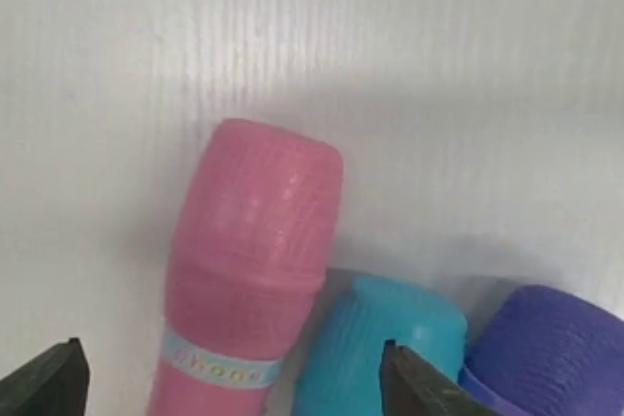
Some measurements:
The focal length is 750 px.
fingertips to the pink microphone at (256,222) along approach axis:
2.2 in
